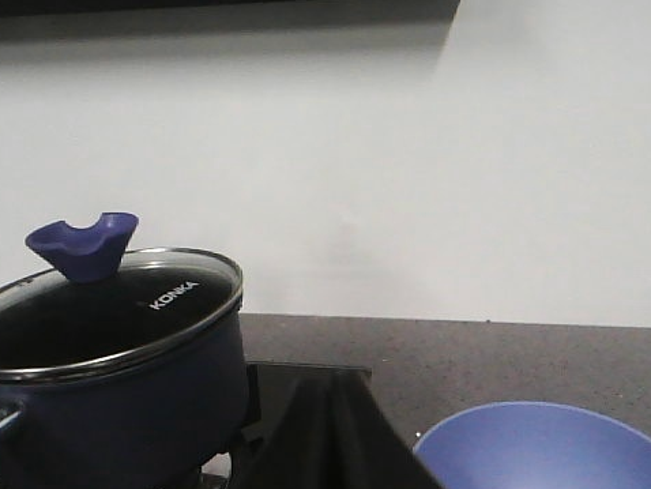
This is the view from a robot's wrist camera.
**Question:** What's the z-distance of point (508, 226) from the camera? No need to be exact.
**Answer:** 0.63 m

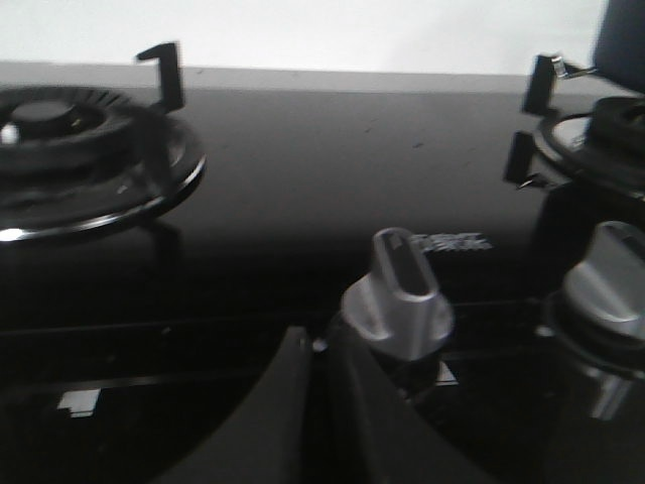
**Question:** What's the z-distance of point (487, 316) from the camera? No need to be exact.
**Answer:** 0.22 m

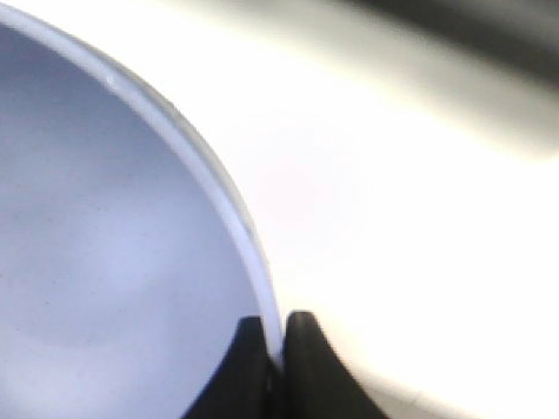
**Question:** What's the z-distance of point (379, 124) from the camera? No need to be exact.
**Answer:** 0.34 m

